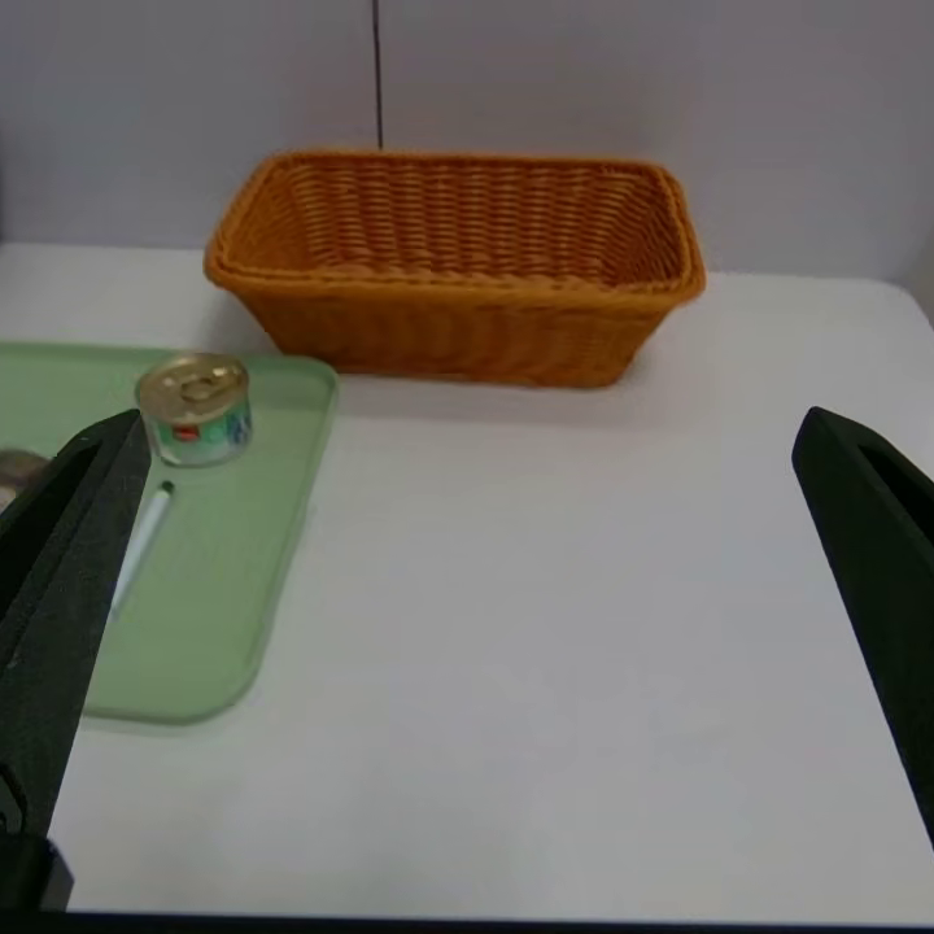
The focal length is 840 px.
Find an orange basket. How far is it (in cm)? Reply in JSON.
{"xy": [548, 296], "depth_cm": 45.9}
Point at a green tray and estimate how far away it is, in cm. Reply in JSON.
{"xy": [29, 391], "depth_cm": 53.5}
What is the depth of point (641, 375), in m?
0.542
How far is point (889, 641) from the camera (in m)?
0.093
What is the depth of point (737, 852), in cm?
31.9
